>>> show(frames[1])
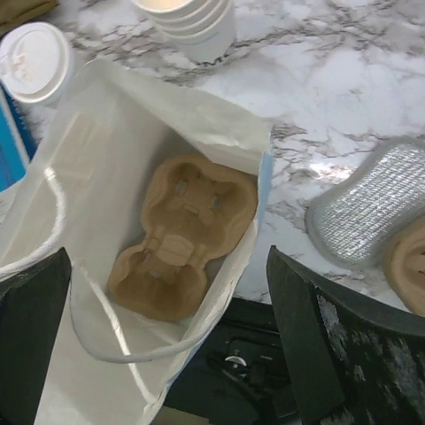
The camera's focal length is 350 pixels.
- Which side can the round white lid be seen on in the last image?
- Left.
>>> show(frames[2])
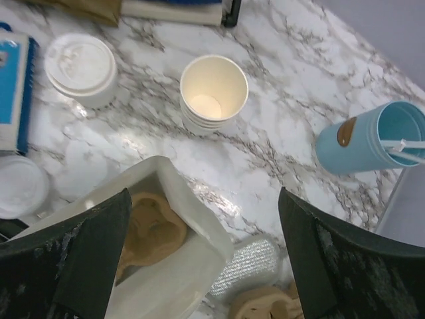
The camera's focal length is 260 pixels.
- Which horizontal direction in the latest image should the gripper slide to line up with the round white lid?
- Left.
